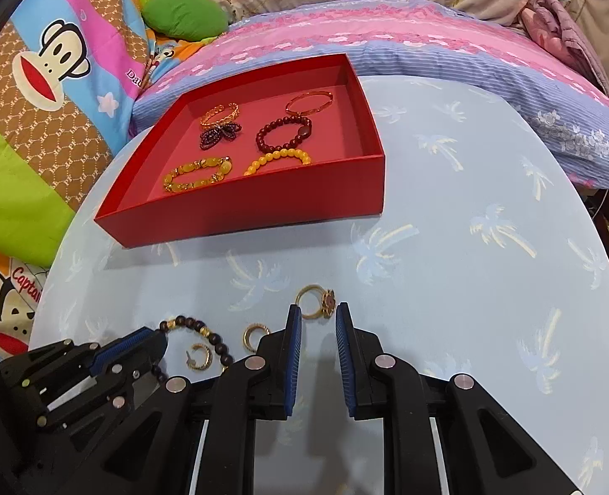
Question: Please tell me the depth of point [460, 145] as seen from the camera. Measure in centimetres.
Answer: 19.5 cm

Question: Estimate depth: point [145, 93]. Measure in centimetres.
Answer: 44.6 cm

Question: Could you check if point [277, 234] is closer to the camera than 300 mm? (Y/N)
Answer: Y

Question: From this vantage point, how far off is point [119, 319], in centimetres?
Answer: 17.4 cm

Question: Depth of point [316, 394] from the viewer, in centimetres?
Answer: 12.1 cm

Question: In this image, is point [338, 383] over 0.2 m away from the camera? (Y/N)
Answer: N

